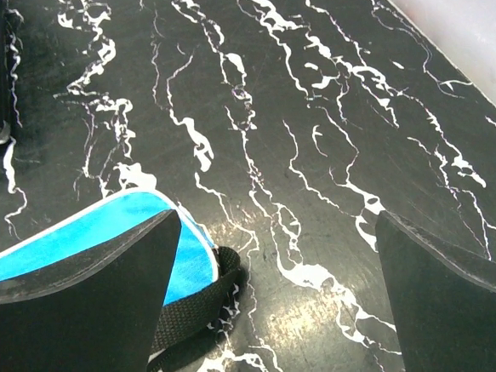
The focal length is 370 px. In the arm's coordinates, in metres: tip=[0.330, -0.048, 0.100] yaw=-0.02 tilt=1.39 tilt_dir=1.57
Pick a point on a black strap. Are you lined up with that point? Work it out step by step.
Black strap: pixel (190, 312)
Spot straight below the gripper: (293, 275)
Offset right in the picture ≈ -0.047 m
Offset up in the picture ≈ -0.028 m
Picture right, in the arm's axes = (cos(yaw), sin(yaw)) = (cos(-0.02), sin(-0.02)) = (1.000, -0.020)
Picture up, in the arm's axes = (-sin(yaw), cos(yaw)) = (0.020, 1.000)
Move = offset right · picture right + offset up · picture up = -0.047 · (1.000, -0.020) + (-0.028) · (0.020, 1.000) = (-0.048, -0.027) m
New position = tip + move = (0.330, -0.048) + (-0.048, -0.027) = (0.282, -0.075) m
Length of the move = √((-0.048)² + (-0.027)²) = 0.055 m
Lined up (within 0.02 m)? 0.055 ≥ 0.02, so no
